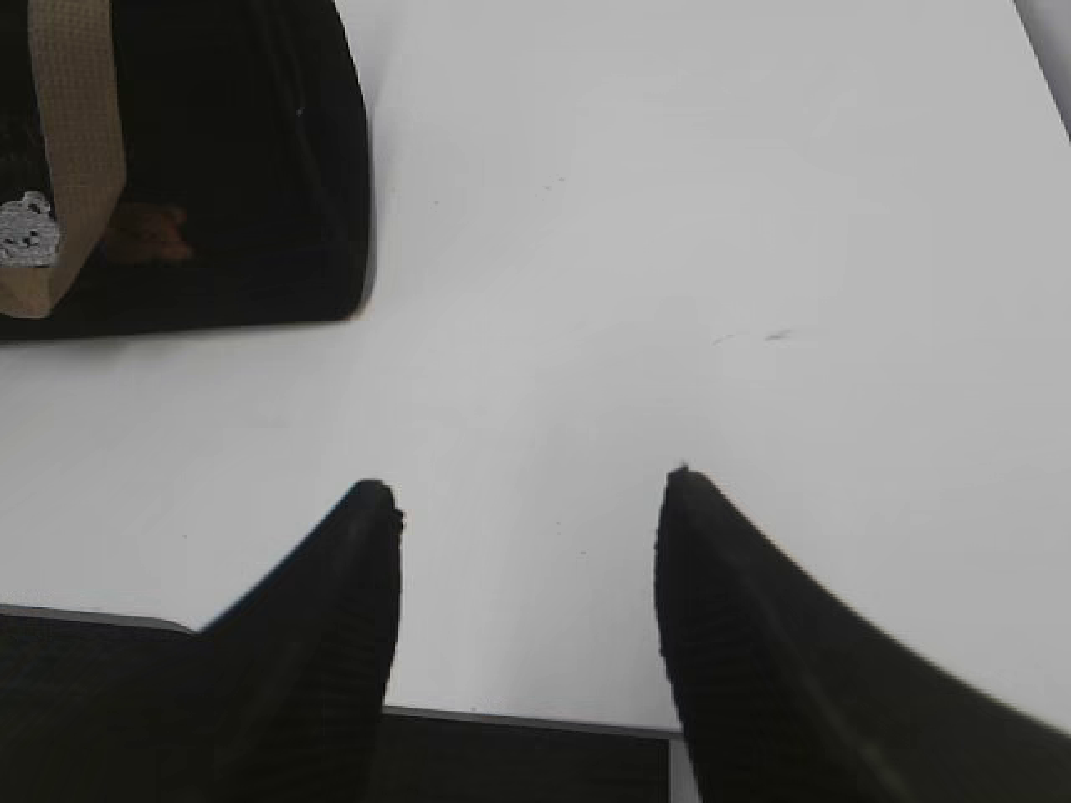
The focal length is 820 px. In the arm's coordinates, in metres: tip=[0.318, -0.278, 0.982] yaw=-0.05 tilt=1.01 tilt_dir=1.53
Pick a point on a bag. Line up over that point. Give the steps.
Bag: at (240, 218)
Going straight down, the gripper lands at: (533, 770)
Gap right in the picture ≈ -0.117 m
Gap up in the picture ≈ 0.198 m
Picture right, in the arm's axes = (cos(yaw), sin(yaw)) = (cos(-0.05), sin(-0.05)) = (0.999, -0.050)
Picture up, in the arm's axes = (-sin(yaw), cos(yaw)) = (0.050, 0.999)
Move = gap right × picture right + gap up × picture up = -0.117 × (0.999, -0.050) + 0.198 × (0.050, 0.999) = (-0.107, 0.204) m
Goal = tip + move = (0.318, -0.278) + (-0.107, 0.204) = (0.211, -0.074) m
Distance to move = √((-0.107)² + 0.204²) = 0.230 m
Lined up before the move (within 0.02 m)? 0.230 ≥ 0.02, so no
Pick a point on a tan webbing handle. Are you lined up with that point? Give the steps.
Tan webbing handle: at (72, 51)
Going straight down, the gripper lands at: (533, 770)
Gap right in the picture ≈ -0.147 m
Gap up in the picture ≈ 0.195 m
Picture right, in the arm's axes = (cos(yaw), sin(yaw)) = (cos(-0.05), sin(-0.05)) = (0.999, -0.050)
Picture up, in the arm's axes = (-sin(yaw), cos(yaw)) = (0.050, 0.999)
Move = gap right × picture right + gap up × picture up = -0.147 × (0.999, -0.050) + 0.195 × (0.050, 0.999) = (-0.137, 0.202) m
Goal = tip + move = (0.318, -0.278) + (-0.137, 0.202) = (0.181, -0.076) m
Distance to move = √((-0.137)² + 0.202²) = 0.244 m
Lined up (within 0.02 m)? 0.244 ≥ 0.02, so no
